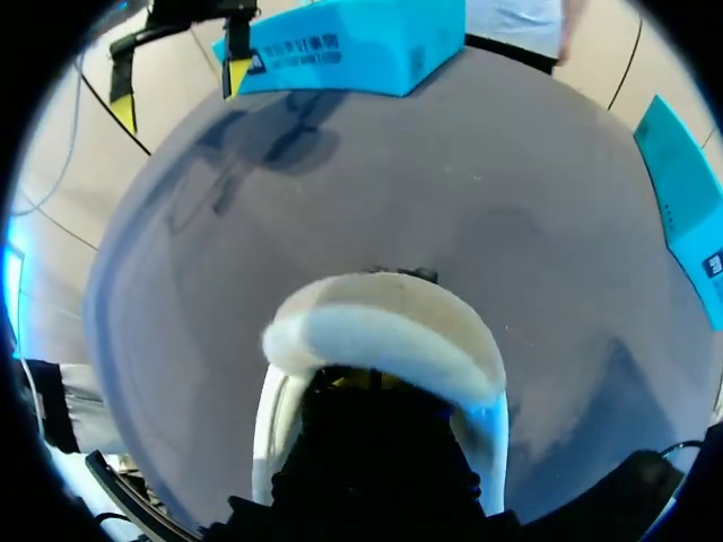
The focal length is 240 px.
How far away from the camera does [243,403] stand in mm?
140

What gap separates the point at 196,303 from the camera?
0.559ft

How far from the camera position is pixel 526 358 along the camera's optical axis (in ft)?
0.42

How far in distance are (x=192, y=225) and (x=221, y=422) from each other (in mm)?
204

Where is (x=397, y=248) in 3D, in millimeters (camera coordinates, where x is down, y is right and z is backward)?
(-20, 14, -162)

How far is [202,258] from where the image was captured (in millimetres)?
184

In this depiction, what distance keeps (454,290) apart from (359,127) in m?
0.19

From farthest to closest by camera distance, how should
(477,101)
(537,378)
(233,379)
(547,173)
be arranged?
(477,101), (547,173), (233,379), (537,378)

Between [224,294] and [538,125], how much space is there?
37.6cm

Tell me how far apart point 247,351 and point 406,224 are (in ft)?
0.49

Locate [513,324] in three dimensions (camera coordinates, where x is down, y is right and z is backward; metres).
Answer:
(0.031, 0.090, -0.137)

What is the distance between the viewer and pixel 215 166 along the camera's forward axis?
22.9 centimetres

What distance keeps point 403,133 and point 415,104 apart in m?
0.06

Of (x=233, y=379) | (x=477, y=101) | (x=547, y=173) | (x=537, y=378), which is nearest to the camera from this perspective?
(x=537, y=378)

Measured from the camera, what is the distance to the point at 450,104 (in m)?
0.21

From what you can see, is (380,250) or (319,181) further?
(319,181)

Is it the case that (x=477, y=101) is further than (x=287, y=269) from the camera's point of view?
Yes

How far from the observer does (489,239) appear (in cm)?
15.6

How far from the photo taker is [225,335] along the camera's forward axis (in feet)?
0.52

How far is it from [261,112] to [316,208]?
237 mm

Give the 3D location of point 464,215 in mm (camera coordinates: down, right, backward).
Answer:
(-47, 65, -164)

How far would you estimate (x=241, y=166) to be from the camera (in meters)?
0.22

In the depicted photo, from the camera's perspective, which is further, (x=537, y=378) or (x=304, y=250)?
(x=304, y=250)
